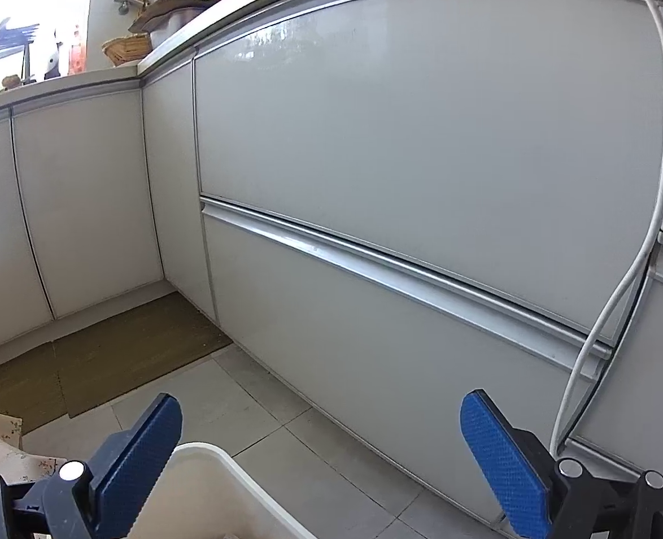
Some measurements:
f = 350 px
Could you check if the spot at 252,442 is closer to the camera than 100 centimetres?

yes

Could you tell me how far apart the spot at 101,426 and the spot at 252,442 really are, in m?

0.357 metres

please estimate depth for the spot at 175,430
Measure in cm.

9.2 centimetres

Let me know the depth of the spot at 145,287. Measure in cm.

103.1 centimetres

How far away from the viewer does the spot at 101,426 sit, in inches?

23.1 inches

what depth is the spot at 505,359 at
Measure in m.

0.300 metres

